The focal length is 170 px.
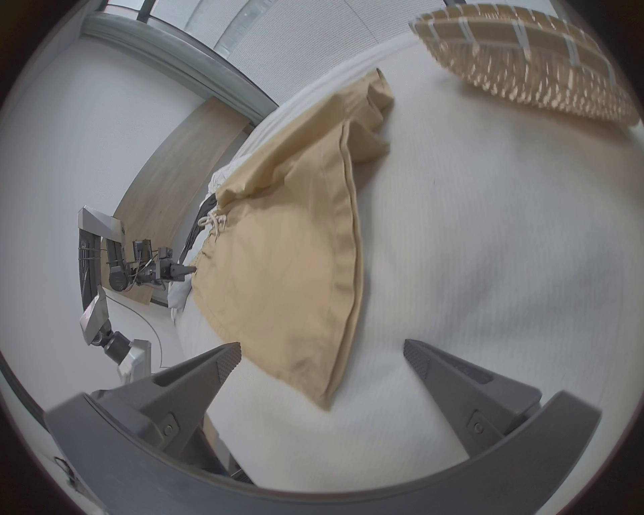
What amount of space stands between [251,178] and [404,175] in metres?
0.219

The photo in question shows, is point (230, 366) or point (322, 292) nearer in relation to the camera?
point (230, 366)

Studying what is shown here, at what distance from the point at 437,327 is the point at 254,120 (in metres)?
1.660

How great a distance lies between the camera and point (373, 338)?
0.082 m

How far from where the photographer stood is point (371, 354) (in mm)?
80

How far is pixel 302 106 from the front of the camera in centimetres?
43.4

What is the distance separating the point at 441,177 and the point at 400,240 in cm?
4.9

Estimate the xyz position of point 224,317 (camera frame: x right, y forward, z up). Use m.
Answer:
(-0.127, 0.205, -0.077)

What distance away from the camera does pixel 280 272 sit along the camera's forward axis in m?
0.160

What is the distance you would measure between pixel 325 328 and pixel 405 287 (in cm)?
5.4

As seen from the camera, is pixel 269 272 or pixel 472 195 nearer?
pixel 472 195

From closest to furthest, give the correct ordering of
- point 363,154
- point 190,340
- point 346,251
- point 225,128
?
point 346,251
point 363,154
point 190,340
point 225,128

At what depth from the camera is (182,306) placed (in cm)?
41.5

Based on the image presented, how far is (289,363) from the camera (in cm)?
11.0

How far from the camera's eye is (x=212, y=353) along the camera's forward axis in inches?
2.74

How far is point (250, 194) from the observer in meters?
0.279

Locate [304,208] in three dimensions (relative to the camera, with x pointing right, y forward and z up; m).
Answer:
(-0.017, 0.176, 0.052)

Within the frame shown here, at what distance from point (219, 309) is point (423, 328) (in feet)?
0.826

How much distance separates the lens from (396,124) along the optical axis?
0.430 feet

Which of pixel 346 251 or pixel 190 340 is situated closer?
pixel 346 251

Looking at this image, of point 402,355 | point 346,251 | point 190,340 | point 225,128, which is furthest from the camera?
point 225,128

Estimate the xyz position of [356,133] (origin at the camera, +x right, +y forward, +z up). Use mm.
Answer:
(26, 111, 93)

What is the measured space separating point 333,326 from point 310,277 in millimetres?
43
